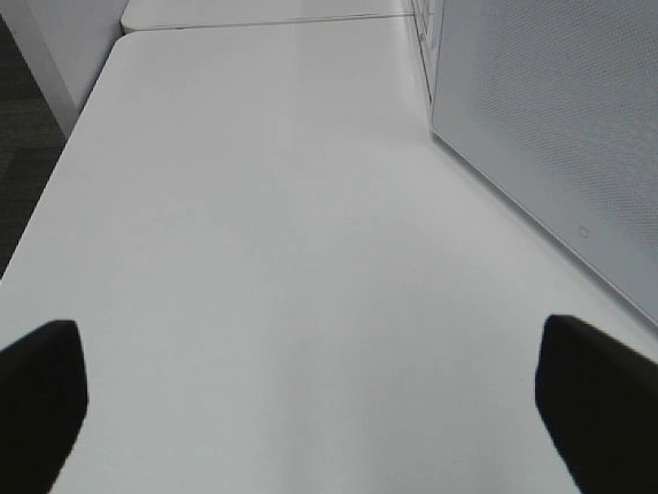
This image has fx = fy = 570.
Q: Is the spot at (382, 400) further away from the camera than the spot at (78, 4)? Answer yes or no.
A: no
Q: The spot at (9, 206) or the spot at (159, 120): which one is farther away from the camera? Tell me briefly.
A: The spot at (9, 206), by depth.
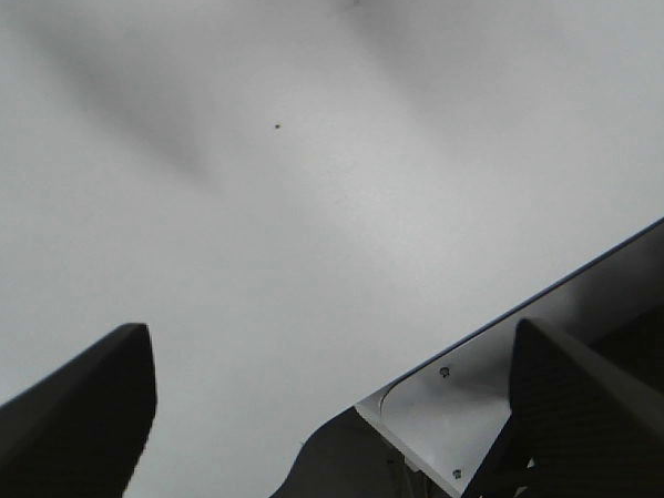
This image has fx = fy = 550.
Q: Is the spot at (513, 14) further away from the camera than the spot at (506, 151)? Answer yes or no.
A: no
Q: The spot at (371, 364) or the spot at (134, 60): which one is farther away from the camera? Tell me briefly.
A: The spot at (371, 364), by depth.
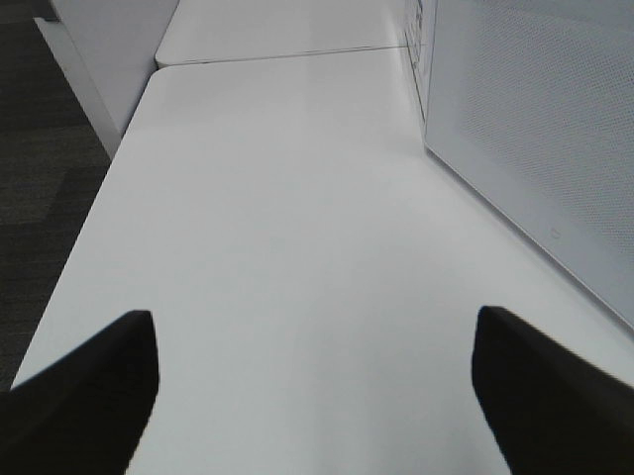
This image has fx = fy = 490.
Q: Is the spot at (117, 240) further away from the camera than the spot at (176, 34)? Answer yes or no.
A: no
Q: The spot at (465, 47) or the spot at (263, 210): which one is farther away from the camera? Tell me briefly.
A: The spot at (263, 210), by depth.
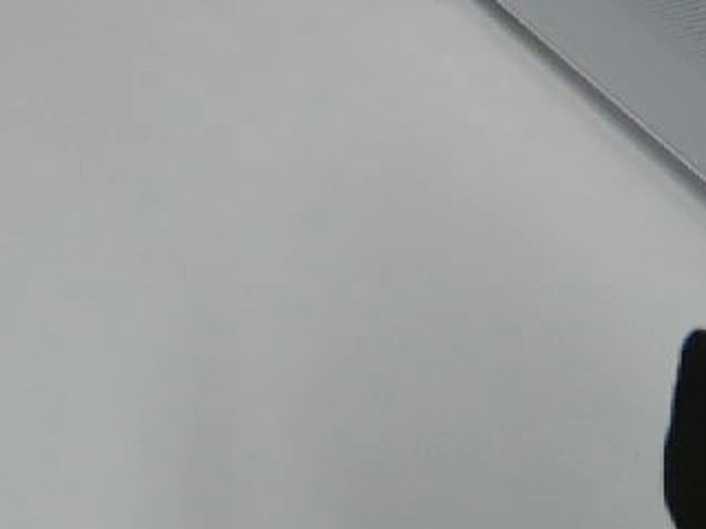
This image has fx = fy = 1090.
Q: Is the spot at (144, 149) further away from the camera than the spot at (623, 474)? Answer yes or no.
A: yes
